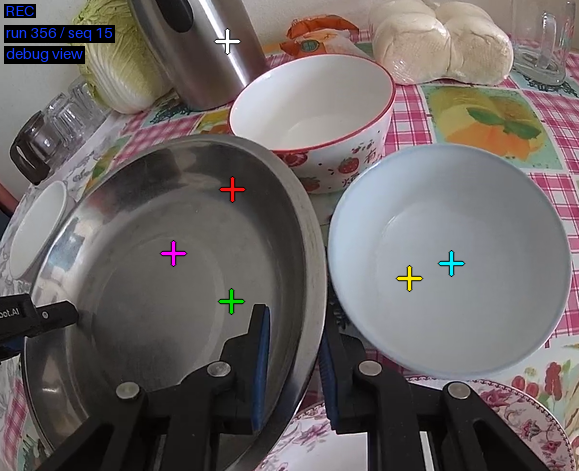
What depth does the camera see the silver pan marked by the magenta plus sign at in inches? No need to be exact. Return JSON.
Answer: {"value_in": 7}
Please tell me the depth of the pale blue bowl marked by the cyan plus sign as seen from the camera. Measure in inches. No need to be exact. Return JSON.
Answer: {"value_in": 5}
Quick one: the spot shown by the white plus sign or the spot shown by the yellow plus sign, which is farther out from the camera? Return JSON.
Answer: {"value": "spot shown by the white plus sign"}
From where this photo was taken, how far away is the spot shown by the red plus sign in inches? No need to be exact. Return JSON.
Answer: {"value_in": 7}
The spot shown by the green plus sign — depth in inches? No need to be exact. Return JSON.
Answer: {"value_in": 6}
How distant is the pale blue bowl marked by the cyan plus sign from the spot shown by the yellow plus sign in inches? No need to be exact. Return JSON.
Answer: {"value_in": 1}
